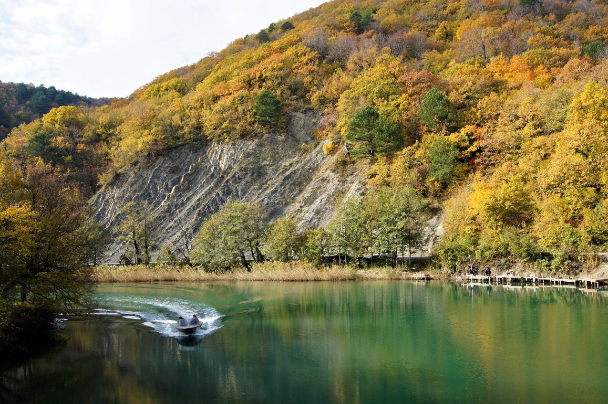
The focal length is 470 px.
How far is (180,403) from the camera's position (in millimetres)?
14079

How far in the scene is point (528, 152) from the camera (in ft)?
151

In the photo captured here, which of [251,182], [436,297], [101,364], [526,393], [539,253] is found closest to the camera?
[526,393]

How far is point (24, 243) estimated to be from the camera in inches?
781

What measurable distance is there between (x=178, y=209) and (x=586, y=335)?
53.0 metres

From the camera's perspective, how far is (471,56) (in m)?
73.2

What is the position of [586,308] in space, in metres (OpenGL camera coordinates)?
(15.30, -5.76, -25.56)

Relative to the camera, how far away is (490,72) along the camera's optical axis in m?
63.2

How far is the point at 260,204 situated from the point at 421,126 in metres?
22.1

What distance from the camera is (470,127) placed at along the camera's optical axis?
52136 mm

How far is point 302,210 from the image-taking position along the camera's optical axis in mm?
57037

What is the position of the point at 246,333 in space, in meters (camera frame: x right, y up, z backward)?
(-2.89, -6.59, -23.53)

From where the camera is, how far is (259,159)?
66.5m

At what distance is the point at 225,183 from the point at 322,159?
13.7 meters

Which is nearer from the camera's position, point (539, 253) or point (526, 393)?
point (526, 393)

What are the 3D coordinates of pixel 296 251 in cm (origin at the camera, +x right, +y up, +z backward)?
(-81, -508, -4812)

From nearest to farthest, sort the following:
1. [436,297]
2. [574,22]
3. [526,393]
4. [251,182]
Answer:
[526,393] → [436,297] → [251,182] → [574,22]

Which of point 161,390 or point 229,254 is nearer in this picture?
point 161,390

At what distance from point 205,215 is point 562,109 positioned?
42.5m

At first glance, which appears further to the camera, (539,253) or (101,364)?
(539,253)

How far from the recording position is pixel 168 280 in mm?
49362

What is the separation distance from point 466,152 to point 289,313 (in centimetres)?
3188

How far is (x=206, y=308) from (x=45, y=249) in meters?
11.7
